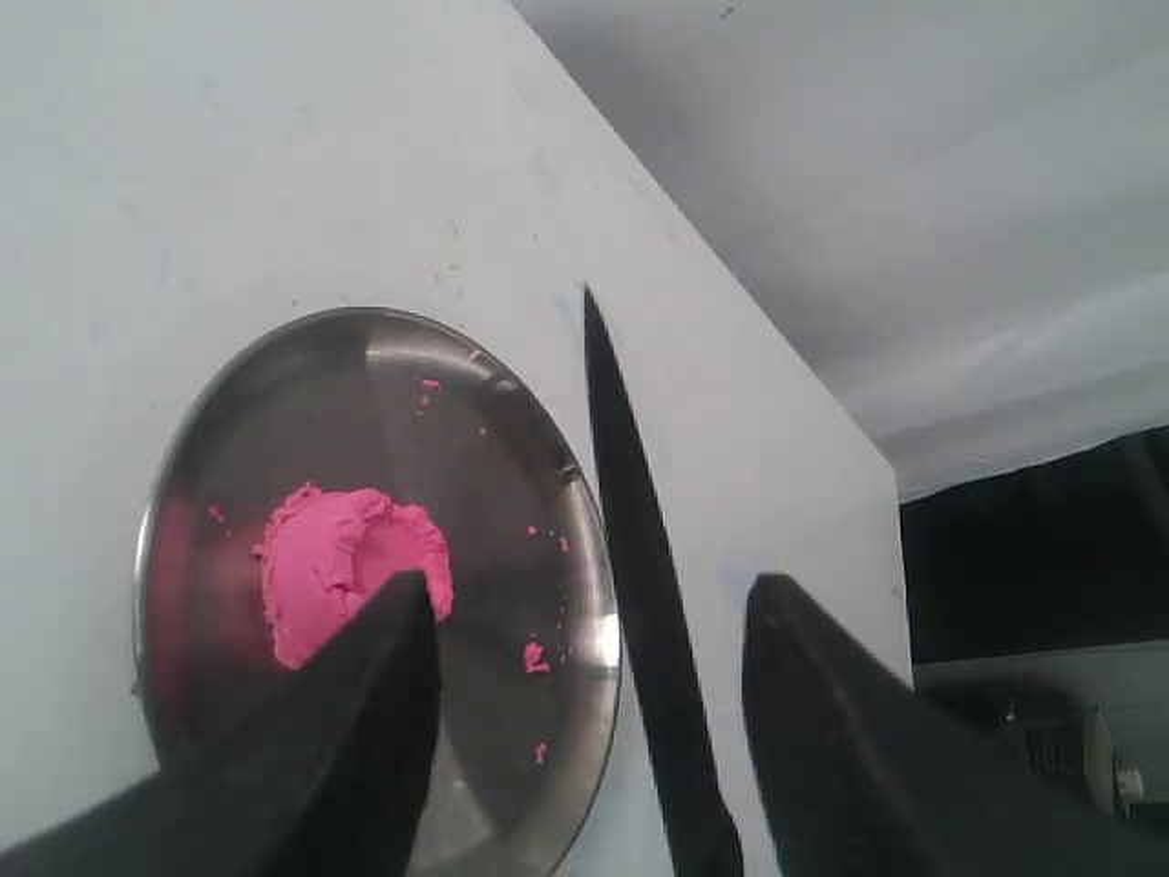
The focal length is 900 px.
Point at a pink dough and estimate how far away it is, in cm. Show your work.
Position in the image: (335, 547)
Edges: (261, 589), (438, 531)
Size in pixels = √((438 - 261)² + (589 - 531)²) = 186 px
Real size ≈ 6.9 cm
Depth = focal length × real size / size in pixels = 900 × 6.9 / 186 = 33.4 cm
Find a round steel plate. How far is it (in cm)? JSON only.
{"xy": [358, 397], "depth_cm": 39.8}
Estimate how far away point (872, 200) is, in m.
0.802
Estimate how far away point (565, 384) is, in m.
0.536
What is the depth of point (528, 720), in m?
0.425
